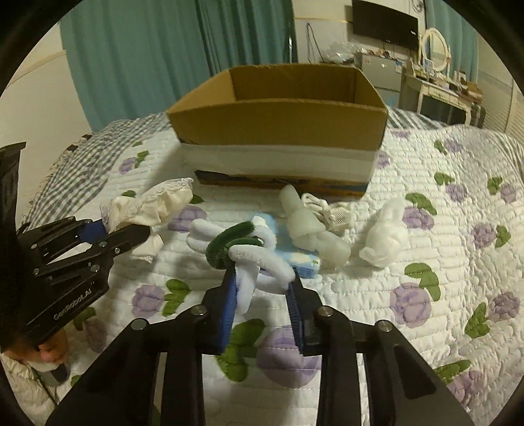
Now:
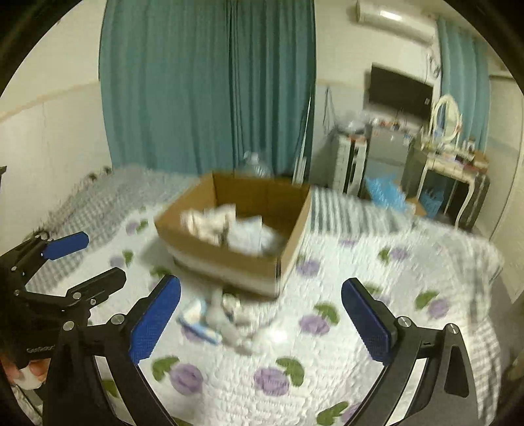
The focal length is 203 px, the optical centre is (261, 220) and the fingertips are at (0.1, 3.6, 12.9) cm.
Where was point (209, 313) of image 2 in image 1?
[292, 224]
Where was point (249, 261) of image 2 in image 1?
[339, 116]
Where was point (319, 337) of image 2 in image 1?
[430, 232]
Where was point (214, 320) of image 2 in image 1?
[304, 232]
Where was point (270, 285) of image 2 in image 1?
[365, 162]
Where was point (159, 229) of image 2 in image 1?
[179, 122]
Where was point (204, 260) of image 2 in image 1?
[260, 145]
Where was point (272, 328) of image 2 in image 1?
[387, 224]
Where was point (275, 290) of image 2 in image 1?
[371, 171]
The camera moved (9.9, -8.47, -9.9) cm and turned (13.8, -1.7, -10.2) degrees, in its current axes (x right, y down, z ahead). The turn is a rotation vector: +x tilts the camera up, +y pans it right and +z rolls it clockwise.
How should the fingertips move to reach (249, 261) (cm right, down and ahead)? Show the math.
In image 1: (339, 116)
Lens distortion: too large to triangulate
Depth: about 25.1 cm
Right of the camera = (x - centre x) * depth / focal length = (249 - 261) * 25.1 / 203 = -1.5 cm
Down from the camera = (y - centre y) * depth / focal length = (261 - 220) * 25.1 / 203 = 5.1 cm
Offset = (right, down, depth) - fingertips = (-1.5, 5.1, 25.1) - (0.1, 3.6, 12.9) = (-1.6, 1.5, 12.2) cm
Between the fingers? no
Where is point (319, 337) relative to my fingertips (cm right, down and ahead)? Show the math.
In image 1: (430, 232)
Lens distortion: too large to triangulate
Depth: about 24.8 cm
Right of the camera: about 8.4 cm
Down from the camera: about 16.9 cm
Offset = (right, down, depth) - fingertips = (8.4, 16.9, 24.8) - (0.1, 3.6, 12.9) = (8.3, 13.3, 11.9) cm
Between the fingers? no
